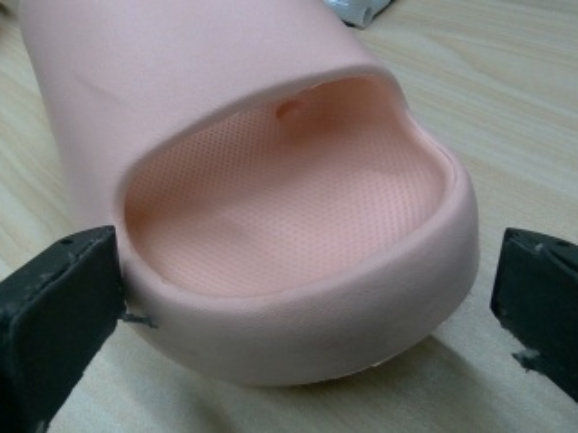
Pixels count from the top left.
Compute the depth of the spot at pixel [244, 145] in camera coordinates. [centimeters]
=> 11.9 cm
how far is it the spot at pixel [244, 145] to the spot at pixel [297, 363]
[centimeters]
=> 6.8 cm
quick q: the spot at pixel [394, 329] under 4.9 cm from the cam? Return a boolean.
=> false
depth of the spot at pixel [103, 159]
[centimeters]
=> 9.4 cm
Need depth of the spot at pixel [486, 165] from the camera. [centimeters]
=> 14.9 cm
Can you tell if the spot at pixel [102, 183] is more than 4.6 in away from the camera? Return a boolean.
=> false
